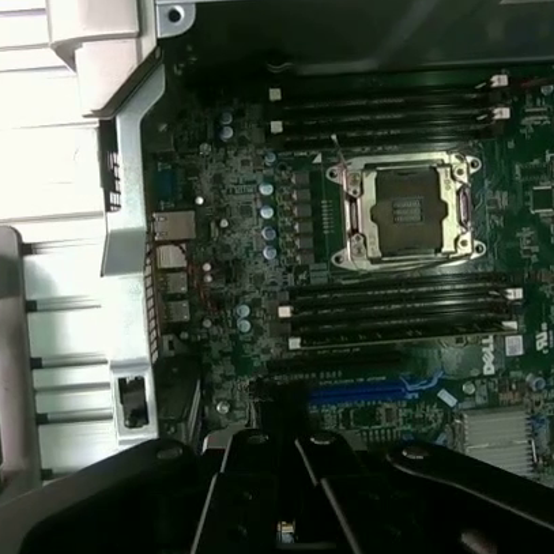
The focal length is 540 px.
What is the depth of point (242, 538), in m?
0.07
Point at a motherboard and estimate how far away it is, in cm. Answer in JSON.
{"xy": [389, 245], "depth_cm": 34.8}
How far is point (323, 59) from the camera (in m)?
0.32
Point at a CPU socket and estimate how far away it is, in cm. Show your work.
Position in the image: (407, 204)
Opposite edges: (344, 215), (471, 207)
Apparent span = sqrt((471 - 344)**2 + (215 - 207)**2) = 127 px
Physical span ~ 8.3 cm
Distance = focal length * physical span / apparent span = 540 * 8.3 / 127 = 35.3 cm
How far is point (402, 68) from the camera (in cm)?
34.1
